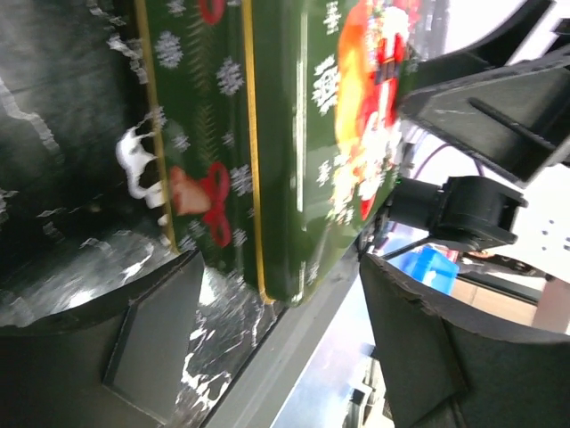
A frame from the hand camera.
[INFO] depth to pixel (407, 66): 189 millimetres
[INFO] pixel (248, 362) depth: 275 millimetres
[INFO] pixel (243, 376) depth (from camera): 272 millimetres
